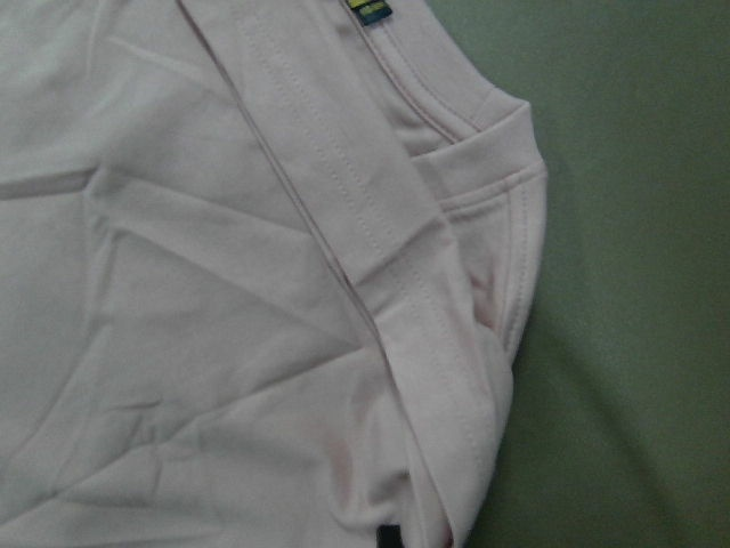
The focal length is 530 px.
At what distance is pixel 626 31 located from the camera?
173mm

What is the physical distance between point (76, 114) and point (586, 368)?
0.190 m

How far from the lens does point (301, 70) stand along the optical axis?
175mm

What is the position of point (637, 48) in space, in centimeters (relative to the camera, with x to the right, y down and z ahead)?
(8.9, -7.4, 17.3)

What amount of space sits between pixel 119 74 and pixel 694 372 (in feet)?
0.701

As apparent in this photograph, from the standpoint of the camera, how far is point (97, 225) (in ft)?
0.585

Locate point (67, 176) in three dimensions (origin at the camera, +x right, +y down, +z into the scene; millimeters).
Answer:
(-102, -33, 180)

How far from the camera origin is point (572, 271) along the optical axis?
17.1 centimetres

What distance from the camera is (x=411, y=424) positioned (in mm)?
161

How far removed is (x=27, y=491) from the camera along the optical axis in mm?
174

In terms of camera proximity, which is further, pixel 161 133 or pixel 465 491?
pixel 161 133

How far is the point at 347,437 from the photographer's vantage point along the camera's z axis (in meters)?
0.170

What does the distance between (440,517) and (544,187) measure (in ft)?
0.351

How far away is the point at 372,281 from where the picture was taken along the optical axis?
17.2 cm

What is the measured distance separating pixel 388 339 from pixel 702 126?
12.3cm

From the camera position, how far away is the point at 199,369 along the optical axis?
17.4cm

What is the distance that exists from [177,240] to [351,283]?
0.060m

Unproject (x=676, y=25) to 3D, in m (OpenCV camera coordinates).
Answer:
(0.102, -0.081, 0.173)

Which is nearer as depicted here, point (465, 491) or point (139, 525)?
point (465, 491)
